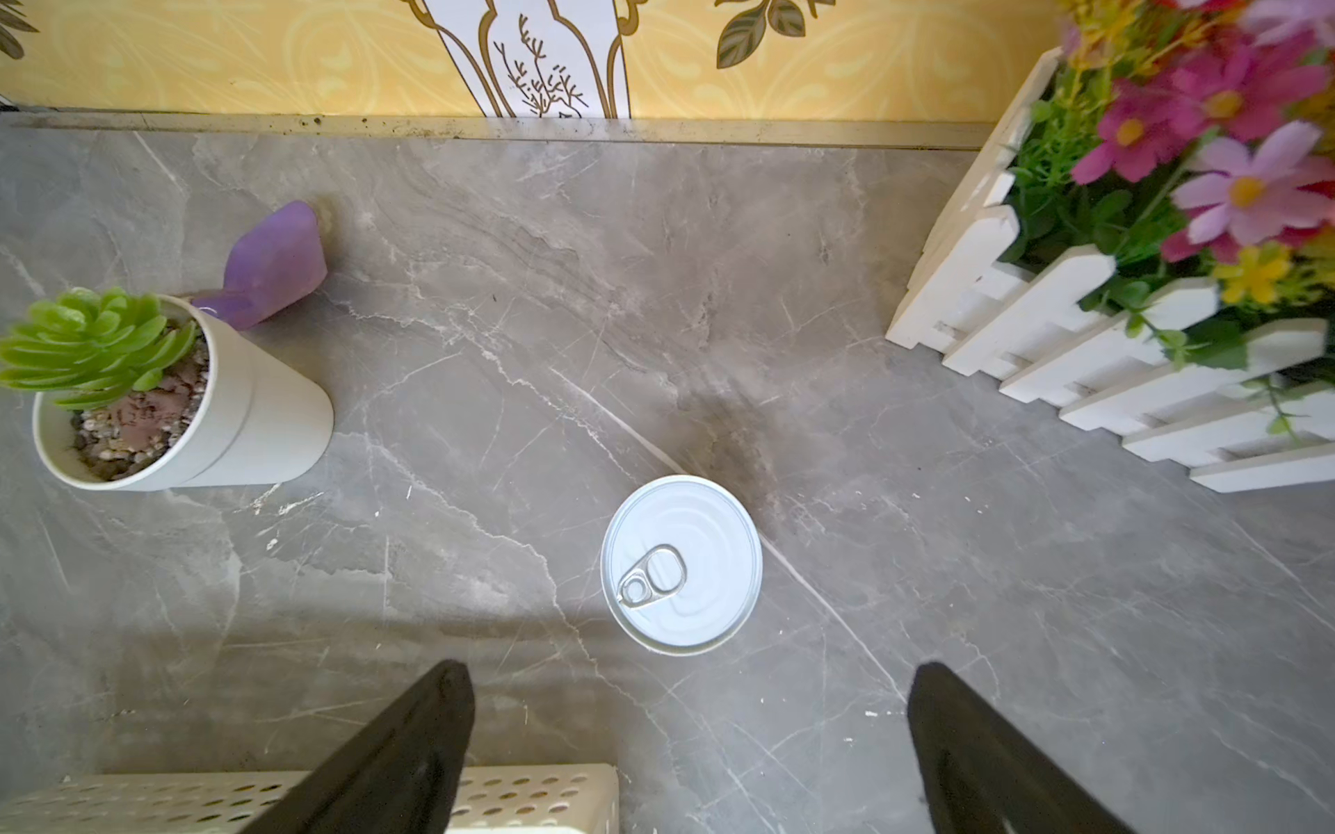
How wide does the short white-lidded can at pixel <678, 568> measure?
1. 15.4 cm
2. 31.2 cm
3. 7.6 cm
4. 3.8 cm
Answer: 3
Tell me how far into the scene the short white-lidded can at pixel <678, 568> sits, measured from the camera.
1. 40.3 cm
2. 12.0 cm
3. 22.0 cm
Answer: 3
